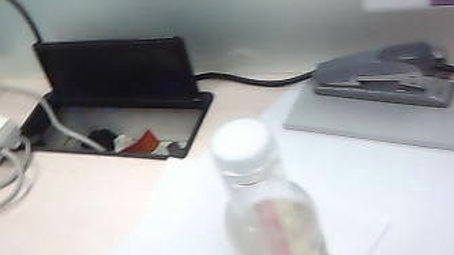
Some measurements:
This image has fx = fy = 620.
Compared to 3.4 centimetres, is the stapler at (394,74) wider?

Yes.

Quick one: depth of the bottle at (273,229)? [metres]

0.399 metres.

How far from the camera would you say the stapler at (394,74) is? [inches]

24.3 inches.

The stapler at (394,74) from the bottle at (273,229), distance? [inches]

11.7 inches.

